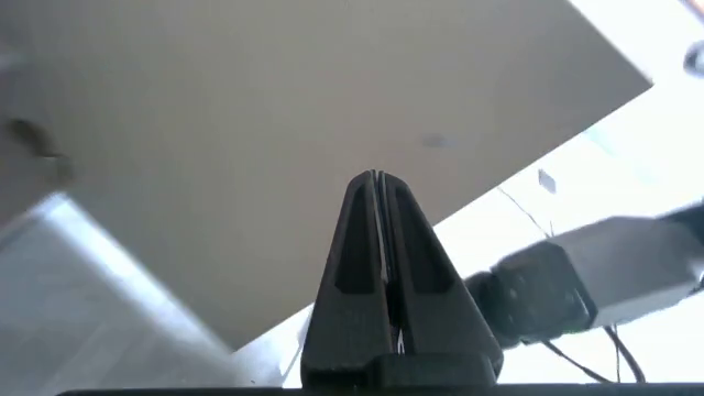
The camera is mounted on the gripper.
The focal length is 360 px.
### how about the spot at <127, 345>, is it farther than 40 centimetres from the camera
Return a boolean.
True

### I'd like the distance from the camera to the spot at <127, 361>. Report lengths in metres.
Approximately 0.610 metres

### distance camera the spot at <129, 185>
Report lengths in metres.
Approximately 0.549 metres

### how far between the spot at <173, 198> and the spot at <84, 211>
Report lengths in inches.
Approximately 9.1 inches

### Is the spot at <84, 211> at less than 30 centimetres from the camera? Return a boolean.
False

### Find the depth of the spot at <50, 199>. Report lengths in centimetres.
Approximately 62.2 centimetres

